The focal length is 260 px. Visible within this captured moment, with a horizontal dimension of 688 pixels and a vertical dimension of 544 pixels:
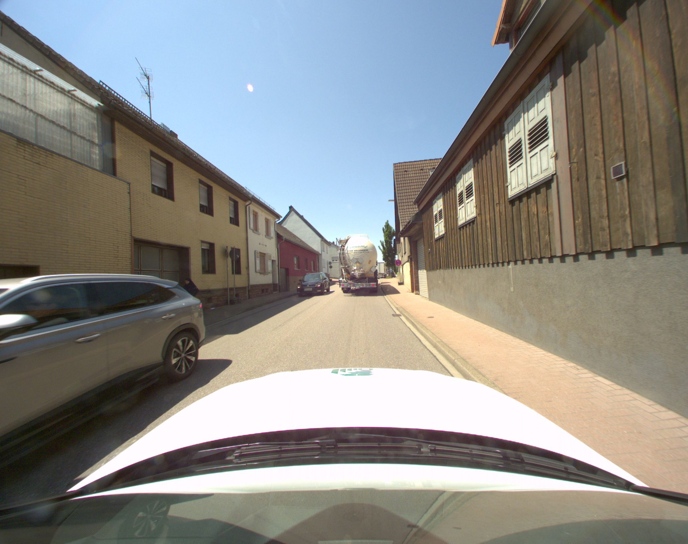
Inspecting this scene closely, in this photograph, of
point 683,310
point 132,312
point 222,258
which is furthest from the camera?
point 222,258

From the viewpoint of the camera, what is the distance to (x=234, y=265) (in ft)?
48.6

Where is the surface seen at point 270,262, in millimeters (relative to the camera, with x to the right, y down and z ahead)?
(-5958, -578, 19591)

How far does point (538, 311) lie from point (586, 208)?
1.72 m

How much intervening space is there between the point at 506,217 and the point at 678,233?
8.87 ft

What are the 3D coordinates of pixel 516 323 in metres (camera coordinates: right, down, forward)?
(3.06, 0.96, 4.70)

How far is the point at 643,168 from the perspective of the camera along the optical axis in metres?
2.42

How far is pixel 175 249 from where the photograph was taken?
1026 centimetres

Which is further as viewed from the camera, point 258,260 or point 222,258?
point 258,260

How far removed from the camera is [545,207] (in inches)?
147

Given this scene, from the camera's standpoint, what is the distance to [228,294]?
13.5 metres

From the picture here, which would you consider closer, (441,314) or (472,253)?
(472,253)

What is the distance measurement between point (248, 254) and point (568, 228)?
605 inches

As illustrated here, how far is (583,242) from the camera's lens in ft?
10.2

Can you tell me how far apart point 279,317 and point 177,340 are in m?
5.49

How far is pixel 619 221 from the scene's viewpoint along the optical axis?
264 centimetres

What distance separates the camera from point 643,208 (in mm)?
2434

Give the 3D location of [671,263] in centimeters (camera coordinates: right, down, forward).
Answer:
(284, -6, 227)

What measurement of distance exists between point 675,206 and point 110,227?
34.6ft

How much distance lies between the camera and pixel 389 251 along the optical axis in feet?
148

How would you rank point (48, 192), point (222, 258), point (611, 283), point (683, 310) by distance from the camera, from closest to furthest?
point (683, 310) → point (611, 283) → point (48, 192) → point (222, 258)

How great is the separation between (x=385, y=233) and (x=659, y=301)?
43.8 m

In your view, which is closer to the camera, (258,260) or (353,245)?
(353,245)
